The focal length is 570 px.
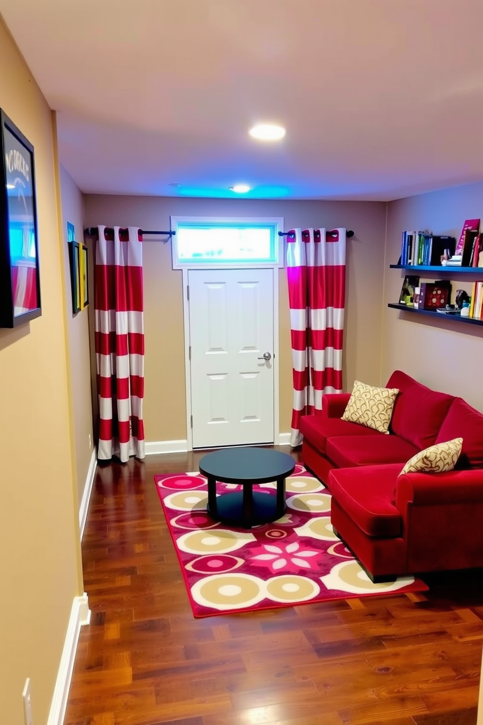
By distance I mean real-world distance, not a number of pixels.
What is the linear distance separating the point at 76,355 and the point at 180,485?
1420 millimetres

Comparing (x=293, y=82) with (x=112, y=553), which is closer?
(x=293, y=82)

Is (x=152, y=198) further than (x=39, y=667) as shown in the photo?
Yes

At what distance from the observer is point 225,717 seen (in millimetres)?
2264

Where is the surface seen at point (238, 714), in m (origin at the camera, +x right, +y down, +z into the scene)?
(-0.01, 1.42, 2.28)

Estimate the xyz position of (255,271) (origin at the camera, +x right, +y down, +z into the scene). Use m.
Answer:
(0.14, -0.89, 5.53)

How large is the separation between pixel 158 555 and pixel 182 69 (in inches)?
110

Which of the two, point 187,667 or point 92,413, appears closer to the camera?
point 187,667

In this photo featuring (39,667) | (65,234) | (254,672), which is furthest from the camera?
(65,234)

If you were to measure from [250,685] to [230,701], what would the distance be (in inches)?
4.9

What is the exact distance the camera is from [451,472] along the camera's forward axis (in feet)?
10.4

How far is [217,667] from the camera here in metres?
2.56

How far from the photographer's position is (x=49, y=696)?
2051mm

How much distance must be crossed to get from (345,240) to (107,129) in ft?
11.1

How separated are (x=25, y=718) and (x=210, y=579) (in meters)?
1.73

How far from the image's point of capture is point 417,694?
2396mm

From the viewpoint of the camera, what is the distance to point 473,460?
338cm

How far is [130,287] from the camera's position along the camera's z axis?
5145 millimetres

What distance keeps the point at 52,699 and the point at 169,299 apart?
3777 millimetres

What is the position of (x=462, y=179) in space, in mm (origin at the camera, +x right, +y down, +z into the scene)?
(1580, -1312, 4047)

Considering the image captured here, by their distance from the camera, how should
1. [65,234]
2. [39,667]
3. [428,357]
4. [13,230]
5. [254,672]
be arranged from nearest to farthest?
1. [13,230]
2. [39,667]
3. [254,672]
4. [65,234]
5. [428,357]

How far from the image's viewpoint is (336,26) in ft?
5.09

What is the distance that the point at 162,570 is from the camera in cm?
340
